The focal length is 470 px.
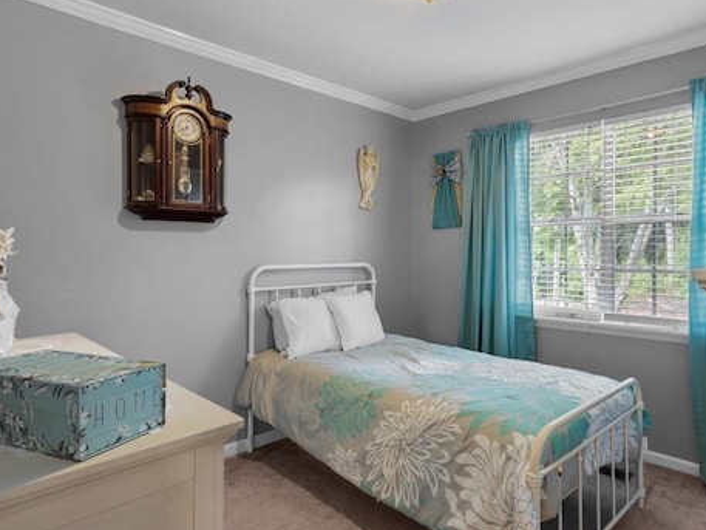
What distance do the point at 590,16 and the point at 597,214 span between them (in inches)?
49.7

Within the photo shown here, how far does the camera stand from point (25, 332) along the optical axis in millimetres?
2481

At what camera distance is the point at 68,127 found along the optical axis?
2.59 meters

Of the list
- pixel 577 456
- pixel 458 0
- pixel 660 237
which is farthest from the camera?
pixel 660 237

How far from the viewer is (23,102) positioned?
2.47m

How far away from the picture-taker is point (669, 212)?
270 centimetres

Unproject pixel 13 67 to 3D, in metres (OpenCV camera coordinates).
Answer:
(-1.60, -0.95, 2.45)

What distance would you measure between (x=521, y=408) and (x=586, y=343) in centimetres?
149

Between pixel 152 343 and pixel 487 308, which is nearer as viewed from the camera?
pixel 152 343

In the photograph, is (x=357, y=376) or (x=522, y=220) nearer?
(x=357, y=376)

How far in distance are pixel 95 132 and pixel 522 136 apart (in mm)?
2730

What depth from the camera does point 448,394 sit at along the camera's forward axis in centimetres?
215

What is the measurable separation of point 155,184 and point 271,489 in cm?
182

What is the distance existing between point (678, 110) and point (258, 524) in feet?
10.9

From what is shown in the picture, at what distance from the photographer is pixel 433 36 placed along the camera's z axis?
2.73 m

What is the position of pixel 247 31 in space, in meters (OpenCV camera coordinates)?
(-0.59, -1.36, 2.81)

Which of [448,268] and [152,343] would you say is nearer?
[152,343]

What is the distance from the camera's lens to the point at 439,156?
4.01 m

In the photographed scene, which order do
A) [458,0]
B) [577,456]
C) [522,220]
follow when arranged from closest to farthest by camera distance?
[577,456] < [458,0] < [522,220]

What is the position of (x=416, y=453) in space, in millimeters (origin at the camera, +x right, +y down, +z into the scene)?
(280, 810, 2007)

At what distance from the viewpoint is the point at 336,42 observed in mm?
2874

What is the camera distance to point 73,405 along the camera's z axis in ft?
2.97

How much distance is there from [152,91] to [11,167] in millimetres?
815
